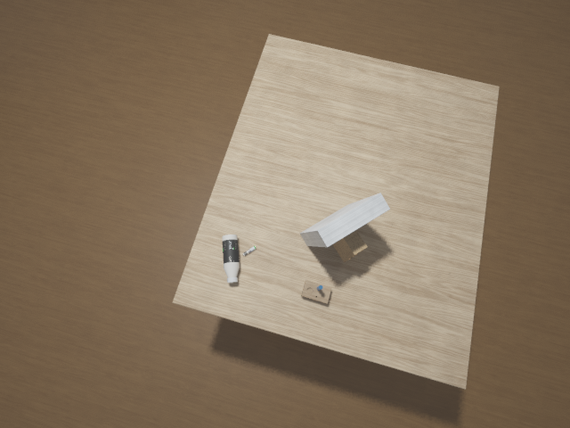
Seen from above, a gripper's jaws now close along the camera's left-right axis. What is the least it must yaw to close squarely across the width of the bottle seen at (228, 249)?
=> About 7°.
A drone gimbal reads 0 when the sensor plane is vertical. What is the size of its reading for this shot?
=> About 74°.
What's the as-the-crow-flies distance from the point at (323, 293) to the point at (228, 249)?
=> About 30.4 cm.
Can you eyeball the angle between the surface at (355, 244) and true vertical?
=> About 89°.
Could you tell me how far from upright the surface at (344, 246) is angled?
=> About 1°.
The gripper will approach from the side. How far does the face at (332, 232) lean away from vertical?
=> About 77°.
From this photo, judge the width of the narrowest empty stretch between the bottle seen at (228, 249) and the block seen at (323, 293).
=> About 18.9 cm.
